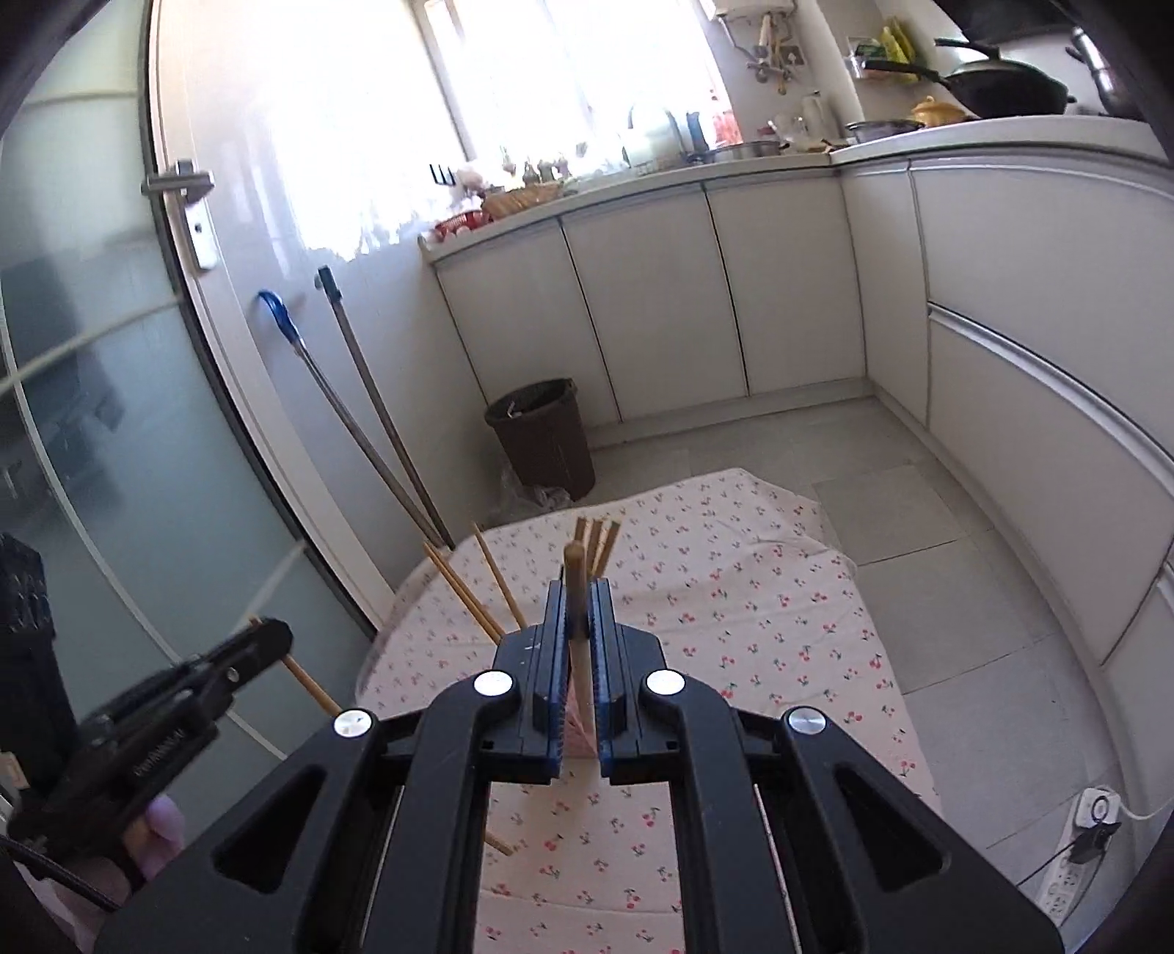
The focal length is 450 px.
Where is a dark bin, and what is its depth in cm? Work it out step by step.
Pixel: (536, 422)
Edge pixels: (505, 452), (585, 435)
Size in pixels = √((585 - 505)² + (452 - 435)²) = 82 px
Real size ≈ 21.6 cm
Distance = focal length × real size / size in pixels = 450 × 21.6 / 82 = 118.5 cm
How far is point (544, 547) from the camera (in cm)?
66.1
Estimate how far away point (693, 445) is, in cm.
132.1
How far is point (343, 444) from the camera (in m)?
0.751
